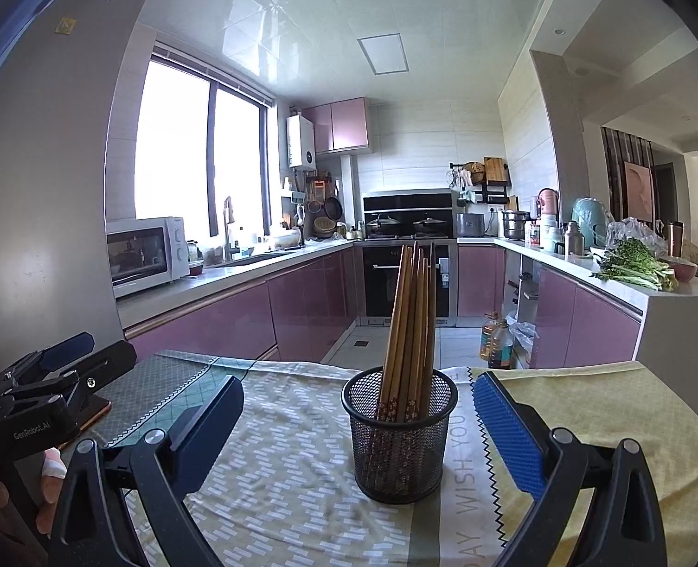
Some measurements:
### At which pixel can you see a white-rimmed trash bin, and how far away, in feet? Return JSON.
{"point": null, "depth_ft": null}

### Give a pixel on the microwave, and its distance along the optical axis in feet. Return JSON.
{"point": [147, 251], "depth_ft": 2.7}

